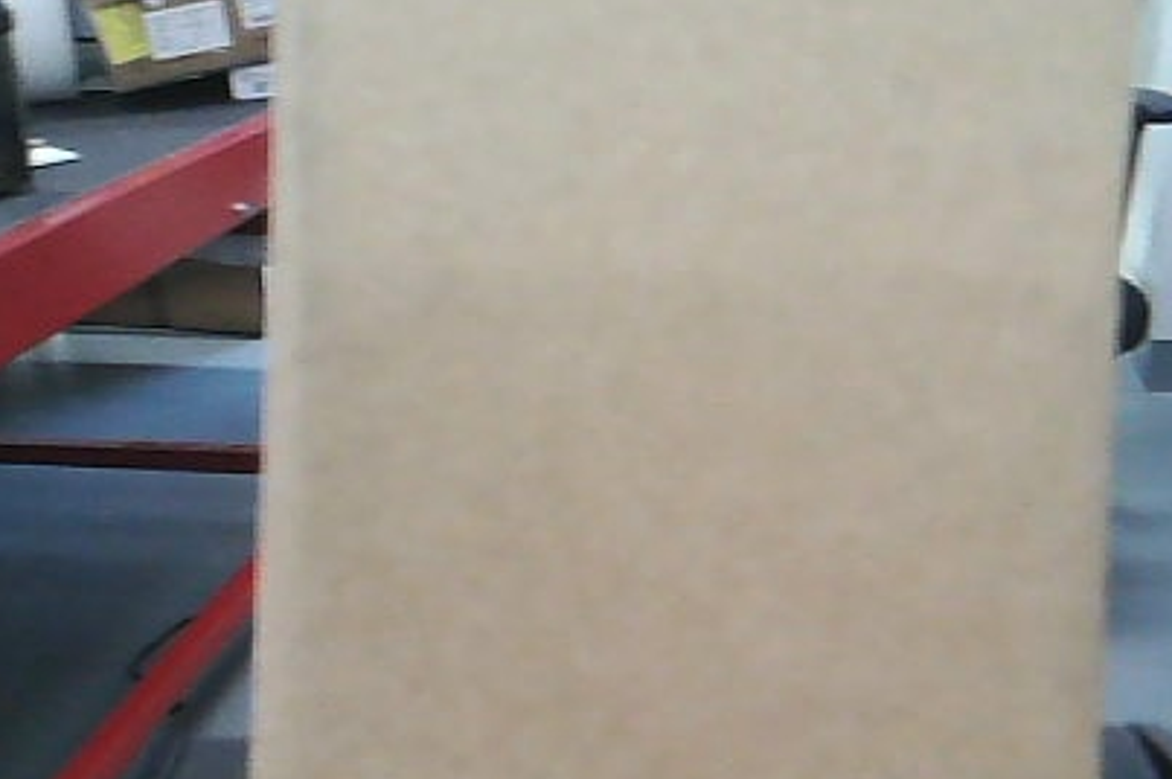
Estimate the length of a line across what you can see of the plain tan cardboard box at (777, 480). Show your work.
Real size ≈ 4.9 cm
Opposite edges: (267, 471), (1110, 487)
Apparent size = √((1110 − 267)² + (487 − 471)²) = 843 px
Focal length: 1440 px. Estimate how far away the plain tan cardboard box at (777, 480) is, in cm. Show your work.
Distance = focal length × real size ÷ apparent size = 1440 × 4.9 ÷ 843 = 8.4 cm
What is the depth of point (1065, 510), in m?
0.082
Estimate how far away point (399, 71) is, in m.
0.081
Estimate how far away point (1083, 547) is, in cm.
8.2
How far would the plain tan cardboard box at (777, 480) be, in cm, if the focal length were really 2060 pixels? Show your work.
Distance = focal length × real size ÷ apparent size = 2060 × 4.9 ÷ 843 = 12.0 cm
